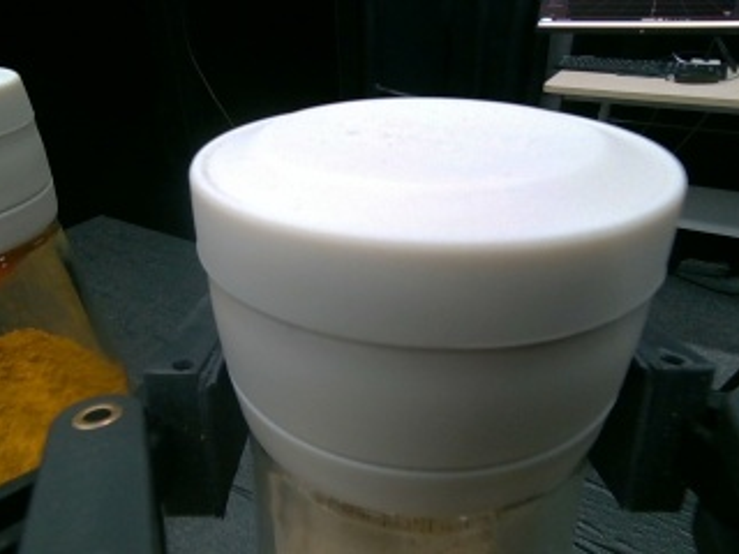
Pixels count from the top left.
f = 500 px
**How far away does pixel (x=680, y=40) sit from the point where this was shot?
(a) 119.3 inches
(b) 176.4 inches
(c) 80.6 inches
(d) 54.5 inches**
(d)

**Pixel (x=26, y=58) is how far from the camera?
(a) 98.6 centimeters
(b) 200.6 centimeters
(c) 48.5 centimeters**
(a)

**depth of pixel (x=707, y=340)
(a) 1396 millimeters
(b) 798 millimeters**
(a)

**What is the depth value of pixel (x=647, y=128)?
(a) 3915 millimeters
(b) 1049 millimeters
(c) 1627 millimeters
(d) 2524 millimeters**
(c)

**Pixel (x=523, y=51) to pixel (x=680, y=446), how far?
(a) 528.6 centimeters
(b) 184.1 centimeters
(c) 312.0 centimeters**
(b)

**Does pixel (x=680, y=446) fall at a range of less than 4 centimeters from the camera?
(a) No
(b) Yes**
(a)

